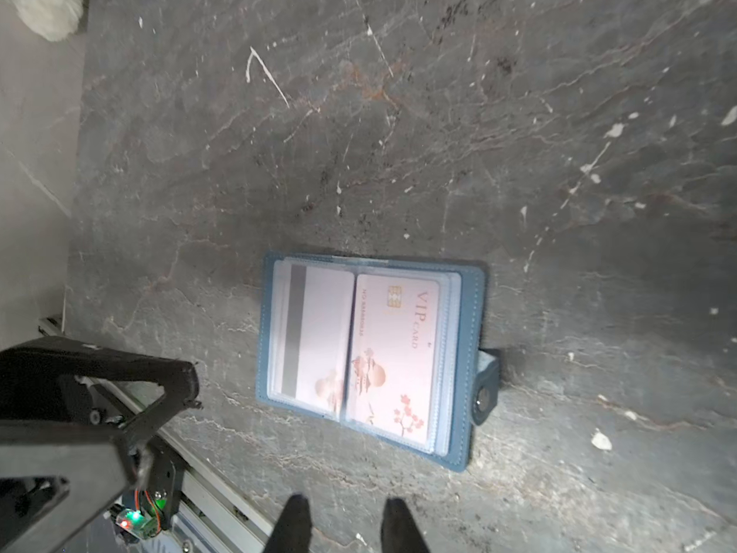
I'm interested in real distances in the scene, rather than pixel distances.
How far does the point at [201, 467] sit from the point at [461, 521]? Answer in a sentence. A straight line from the point at [461, 521] to the point at [201, 467] would be 247 mm long.
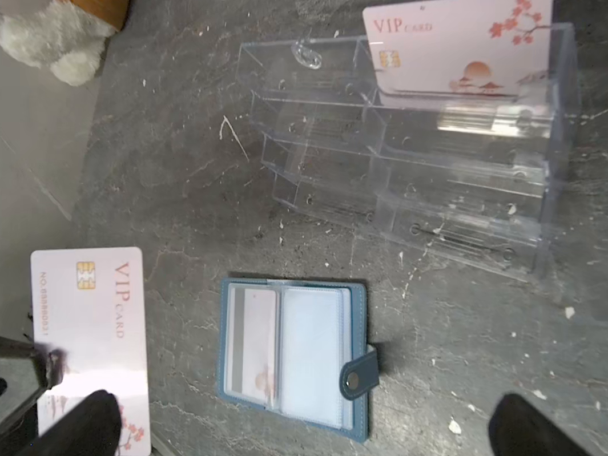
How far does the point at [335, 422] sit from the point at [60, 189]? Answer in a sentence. A straight line from the point at [60, 189] to the point at [335, 422] would be 653 mm long.
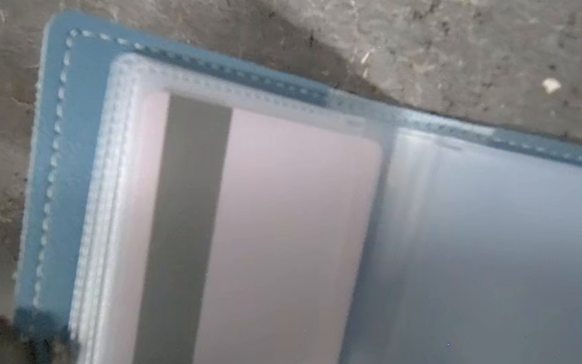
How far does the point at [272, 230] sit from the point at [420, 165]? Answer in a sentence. A straight line from the point at [420, 165] to the point at [272, 230] would be 39 mm long.
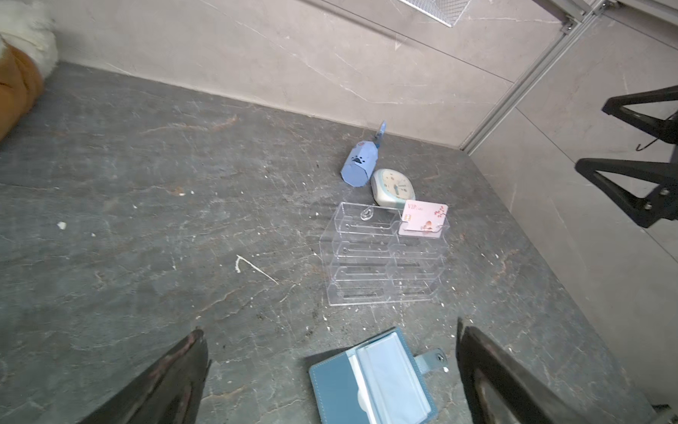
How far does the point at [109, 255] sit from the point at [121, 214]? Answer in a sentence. A straight line from the point at [121, 214] to the point at [109, 255] would be 57 mm long.
